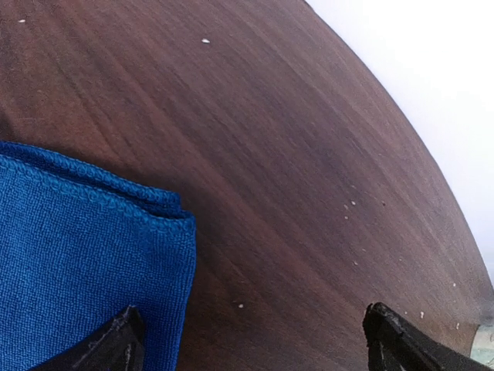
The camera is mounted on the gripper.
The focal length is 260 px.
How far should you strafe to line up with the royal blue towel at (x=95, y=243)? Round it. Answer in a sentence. That's 7 centimetres left.
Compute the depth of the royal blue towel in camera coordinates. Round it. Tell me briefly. Around 9 centimetres.
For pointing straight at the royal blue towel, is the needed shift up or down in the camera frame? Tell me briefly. In the picture, up.
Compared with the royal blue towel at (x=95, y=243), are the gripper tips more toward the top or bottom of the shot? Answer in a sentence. The gripper tips are closer to the bottom edge than the royal blue towel at (x=95, y=243).
